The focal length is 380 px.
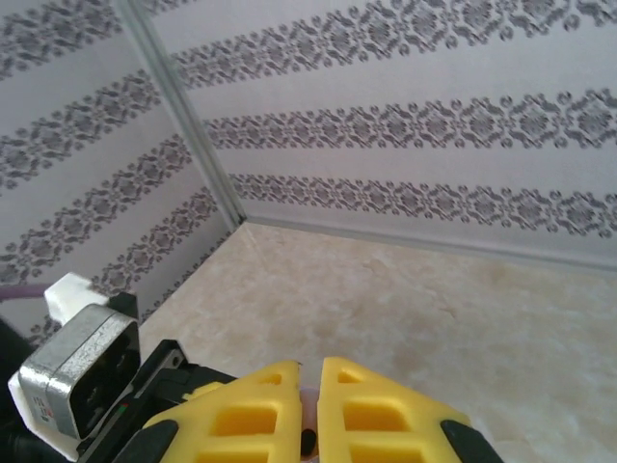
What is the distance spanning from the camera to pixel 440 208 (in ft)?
2.020

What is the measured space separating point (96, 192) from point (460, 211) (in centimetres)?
63.2

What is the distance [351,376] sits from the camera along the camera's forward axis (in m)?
0.081

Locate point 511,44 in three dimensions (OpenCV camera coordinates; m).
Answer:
(0.227, -0.213, 0.420)

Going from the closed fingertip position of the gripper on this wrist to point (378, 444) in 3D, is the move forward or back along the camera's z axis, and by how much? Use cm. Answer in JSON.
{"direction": "back", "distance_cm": 3.5}

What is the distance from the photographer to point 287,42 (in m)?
0.572

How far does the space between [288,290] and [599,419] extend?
442 millimetres

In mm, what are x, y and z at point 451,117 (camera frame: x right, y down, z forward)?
(193, -160, 510)

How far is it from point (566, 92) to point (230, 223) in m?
0.719

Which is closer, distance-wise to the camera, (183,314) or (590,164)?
(590,164)

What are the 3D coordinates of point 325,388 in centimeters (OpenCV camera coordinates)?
(0.3, 3.0, 7.5)

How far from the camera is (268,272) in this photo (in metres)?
0.718

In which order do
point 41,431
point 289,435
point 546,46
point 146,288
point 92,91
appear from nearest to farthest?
1. point 289,435
2. point 41,431
3. point 546,46
4. point 92,91
5. point 146,288

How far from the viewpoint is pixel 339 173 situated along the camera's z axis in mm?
688

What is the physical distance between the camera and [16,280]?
60.3 cm

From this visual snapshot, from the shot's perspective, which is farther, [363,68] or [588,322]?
[363,68]

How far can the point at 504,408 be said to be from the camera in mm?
410

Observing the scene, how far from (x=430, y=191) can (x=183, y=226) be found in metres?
0.531

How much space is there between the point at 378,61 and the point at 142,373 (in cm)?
47.6

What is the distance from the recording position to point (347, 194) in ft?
2.334

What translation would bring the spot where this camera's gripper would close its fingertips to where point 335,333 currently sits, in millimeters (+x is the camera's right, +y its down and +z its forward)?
(39, 109, 466)

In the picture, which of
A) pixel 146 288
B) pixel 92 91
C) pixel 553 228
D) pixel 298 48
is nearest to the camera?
pixel 553 228

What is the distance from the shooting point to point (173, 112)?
2.552ft

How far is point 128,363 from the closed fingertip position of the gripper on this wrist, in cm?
12.0

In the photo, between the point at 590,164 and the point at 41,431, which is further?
the point at 590,164

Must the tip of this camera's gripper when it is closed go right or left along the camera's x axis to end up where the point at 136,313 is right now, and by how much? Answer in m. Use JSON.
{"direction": "left", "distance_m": 0.088}

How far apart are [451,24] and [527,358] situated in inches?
15.84
